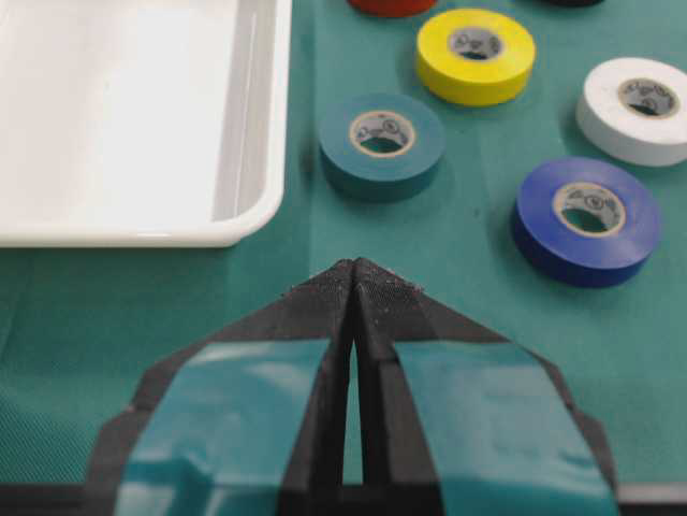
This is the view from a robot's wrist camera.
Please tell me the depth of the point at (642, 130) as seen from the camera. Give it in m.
0.36

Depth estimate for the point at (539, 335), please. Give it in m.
0.30

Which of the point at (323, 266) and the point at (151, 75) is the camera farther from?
point at (151, 75)

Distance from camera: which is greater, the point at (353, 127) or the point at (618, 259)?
point at (353, 127)

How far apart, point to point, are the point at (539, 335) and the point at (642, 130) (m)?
0.14

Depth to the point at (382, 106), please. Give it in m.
0.36

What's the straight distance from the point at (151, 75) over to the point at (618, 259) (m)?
0.27

